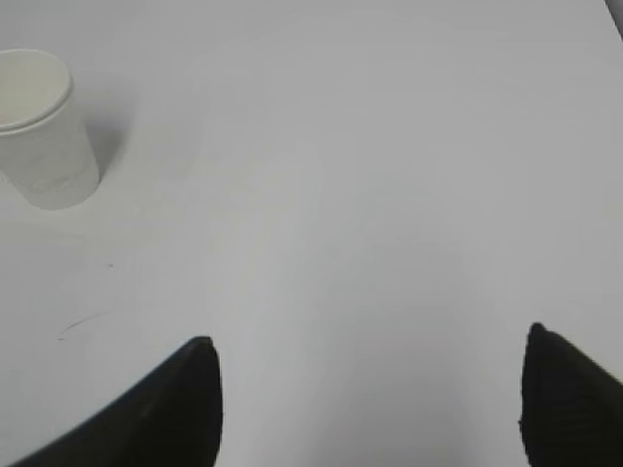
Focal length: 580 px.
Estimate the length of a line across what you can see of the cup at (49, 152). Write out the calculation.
Real size ≈ 10.5 cm
Opposite edges: (49, 53), (49, 209)
Size in pixels = 209 - 53 = 156 px
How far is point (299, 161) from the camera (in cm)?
45.3
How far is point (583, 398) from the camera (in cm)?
9.1
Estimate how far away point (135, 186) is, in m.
0.427
